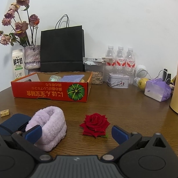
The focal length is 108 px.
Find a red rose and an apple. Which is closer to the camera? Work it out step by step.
Red rose: pixel (94, 124), depth ≈ 20.1 cm
Apple: pixel (142, 83), depth ≈ 45.3 cm
Compare the depths: 20.1 < 45.3
Closer to the camera: red rose
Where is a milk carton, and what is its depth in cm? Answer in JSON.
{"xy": [18, 64], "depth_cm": 56.2}
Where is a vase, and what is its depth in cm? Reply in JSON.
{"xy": [32, 58], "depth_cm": 56.5}
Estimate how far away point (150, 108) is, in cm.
31.2
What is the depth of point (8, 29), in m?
0.616
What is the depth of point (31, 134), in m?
0.101
